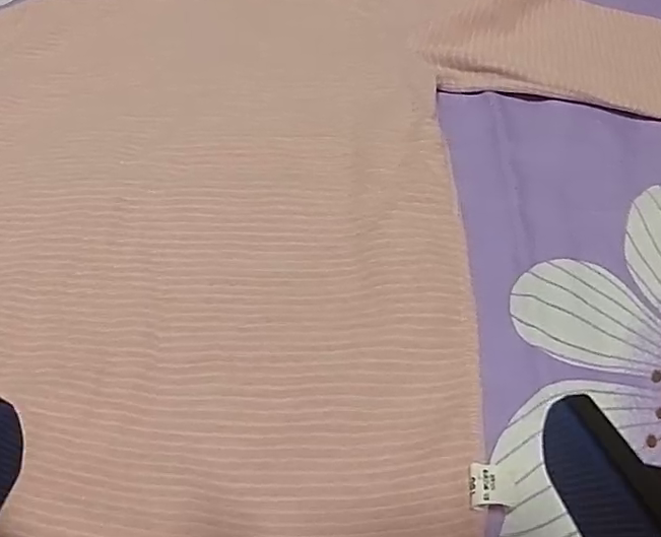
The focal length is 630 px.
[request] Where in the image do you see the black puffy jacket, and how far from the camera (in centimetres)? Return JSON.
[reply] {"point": null, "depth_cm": null}
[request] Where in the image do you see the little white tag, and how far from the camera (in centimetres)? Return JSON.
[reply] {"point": [489, 484], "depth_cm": 23.5}
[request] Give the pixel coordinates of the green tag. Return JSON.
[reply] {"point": null}
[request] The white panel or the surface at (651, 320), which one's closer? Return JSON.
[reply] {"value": null}
